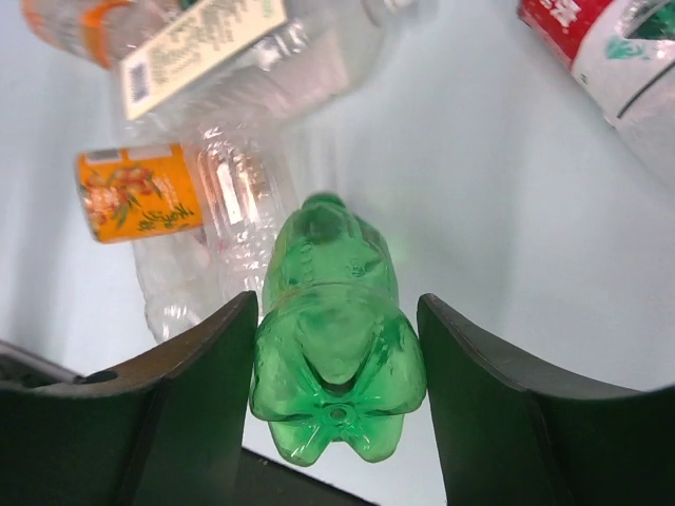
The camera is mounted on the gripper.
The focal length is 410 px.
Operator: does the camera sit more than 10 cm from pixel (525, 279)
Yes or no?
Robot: Yes
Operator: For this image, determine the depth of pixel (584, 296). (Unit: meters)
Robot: ~0.226 m
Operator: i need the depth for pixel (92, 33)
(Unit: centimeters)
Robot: ~35.0 cm
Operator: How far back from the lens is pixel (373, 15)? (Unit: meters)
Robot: ~0.252 m
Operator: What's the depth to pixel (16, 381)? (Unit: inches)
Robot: ~17.5 in
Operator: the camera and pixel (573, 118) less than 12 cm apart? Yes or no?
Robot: No
